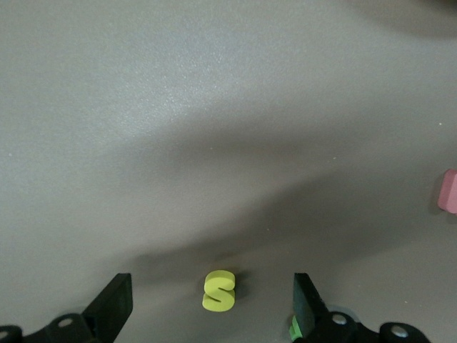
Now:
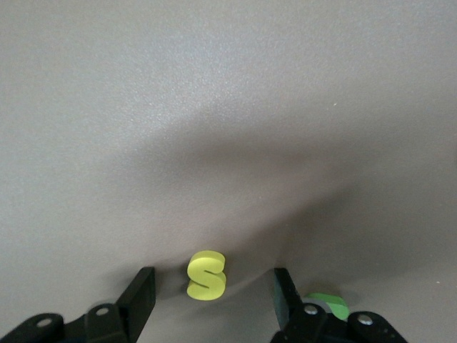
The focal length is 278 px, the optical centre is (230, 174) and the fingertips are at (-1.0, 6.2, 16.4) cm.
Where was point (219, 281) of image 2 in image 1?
[229, 297]
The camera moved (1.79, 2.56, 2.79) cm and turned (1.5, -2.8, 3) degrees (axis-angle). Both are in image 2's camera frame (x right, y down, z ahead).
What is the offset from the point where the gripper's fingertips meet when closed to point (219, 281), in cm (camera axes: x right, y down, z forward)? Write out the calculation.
Same point in image 1: (229, 297)
Lens distortion: small
Corrected for the turn = (229, 297) rotated by (-1.5, 2.8, -3) degrees = (249, 306)
Shift in x = 249 − 219 = 30 px
Pixels from centre = 249 − 230 = 19 px
Depth = (focal length × move right − pixels from centre × move ahead) ÷ shift = (278 × 1.79 − 19 × 2.79) ÷ 30 = (497.62 − 53.01) ÷ 30 = 444.61 ÷ 30 = 14.8 cm
Right of the camera = (x − centre x) × depth ÷ focal length = (219 − 230) × 14.8 ÷ 278 = -0.6 cm
Down from the camera = (y − centre y) × depth ÷ focal length = (281 − 174) × 14.8 ÷ 278 = 5.7 cm
From the fingertips = (right, down, depth) − fingertips = (-0.6, 5.7, 14.8) − (-1.0, 6.2, 16.4) = (0.4, -0.5, -1.6) cm
Would closing now pinch that exact spot? yes
